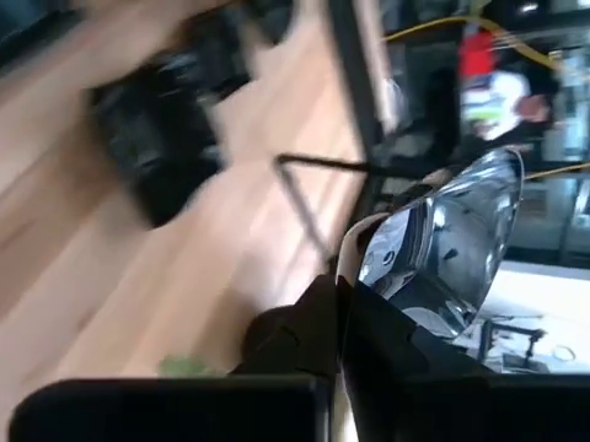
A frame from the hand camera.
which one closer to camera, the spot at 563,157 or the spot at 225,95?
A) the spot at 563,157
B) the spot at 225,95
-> B)
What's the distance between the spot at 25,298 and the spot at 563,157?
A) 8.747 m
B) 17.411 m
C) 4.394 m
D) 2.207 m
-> C)
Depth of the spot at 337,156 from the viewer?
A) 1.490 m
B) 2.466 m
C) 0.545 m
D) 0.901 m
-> C)
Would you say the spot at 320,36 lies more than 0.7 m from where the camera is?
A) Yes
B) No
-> B)
